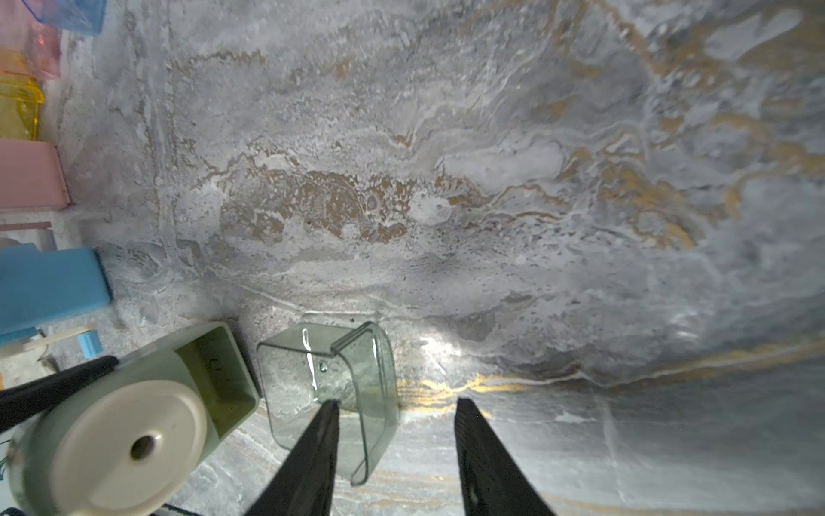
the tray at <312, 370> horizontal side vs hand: left
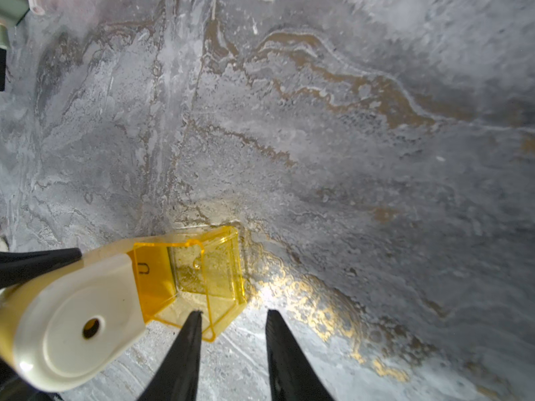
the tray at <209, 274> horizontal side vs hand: left
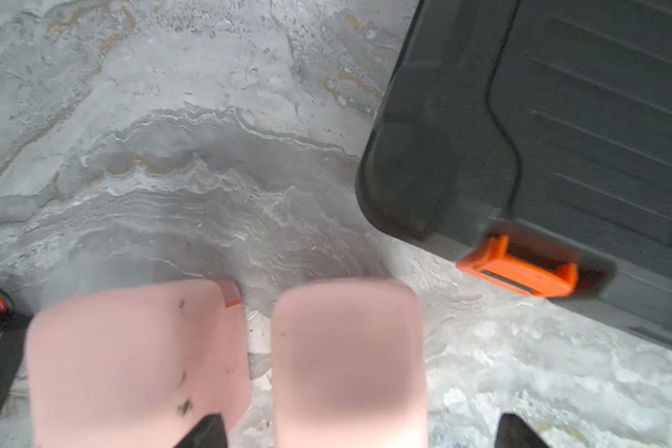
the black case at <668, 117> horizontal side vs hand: right
